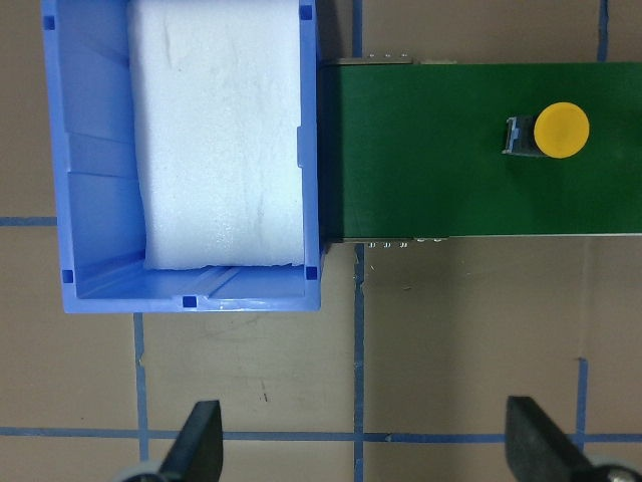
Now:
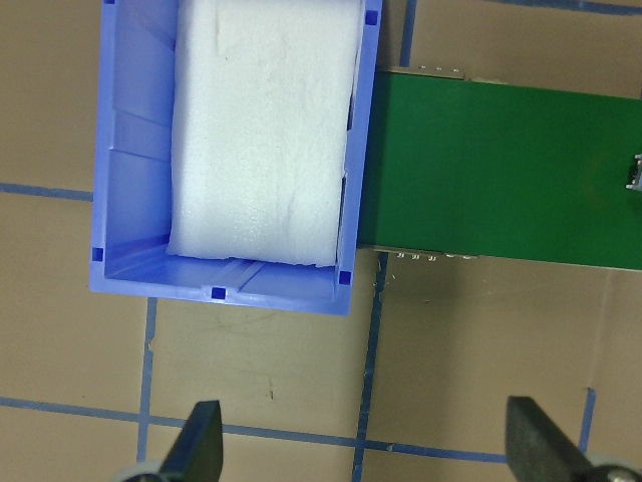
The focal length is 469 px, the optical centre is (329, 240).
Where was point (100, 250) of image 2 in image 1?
[70, 272]
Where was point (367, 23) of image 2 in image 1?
[302, 18]
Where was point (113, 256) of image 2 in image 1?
[85, 277]
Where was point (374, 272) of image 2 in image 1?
[353, 265]
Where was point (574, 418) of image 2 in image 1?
[569, 390]
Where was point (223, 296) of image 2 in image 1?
[194, 304]
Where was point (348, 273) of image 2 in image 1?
[314, 268]
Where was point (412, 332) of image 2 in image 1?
[397, 321]
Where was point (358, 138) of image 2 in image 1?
[308, 133]
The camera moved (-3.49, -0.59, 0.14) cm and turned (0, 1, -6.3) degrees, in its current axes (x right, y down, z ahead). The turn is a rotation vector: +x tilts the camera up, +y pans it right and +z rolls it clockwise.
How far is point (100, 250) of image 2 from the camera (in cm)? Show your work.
Match in image 1: (70, 272)
Lens distortion: small
With the camera's turn undone = (70, 272) rotated by (0, -1, 6.3) degrees = (57, 243)
Parallax in x = 57 - 100 = -43 px
Pixels from centre = 57 - 329 = -272 px
Depth = (focal length * move right - pixels from centre * move ahead) / parallax = (469 * (-3.49) - (-272) * 0.14) / (-43) = (-1636.81 - (-38.08)) / (-43) = -1598.73 / (-43) = 37.2 cm
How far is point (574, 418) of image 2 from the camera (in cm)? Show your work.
Match in image 1: (569, 390)
Lens distortion: small
With the camera's turn undone = (569, 390) rotated by (0, -1, 6.3) degrees = (541, 414)
Parallax in x = 541 - 574 = -33 px
Pixels from centre = 541 - 329 = 212 px
Depth = (focal length * move right - pixels from centre * move ahead) / parallax = (469 * (-3.49) - 212 * 0.14) / (-33) = (-1636.81 - 29.68) / (-33) = -1666.49 / (-33) = 50.5 cm
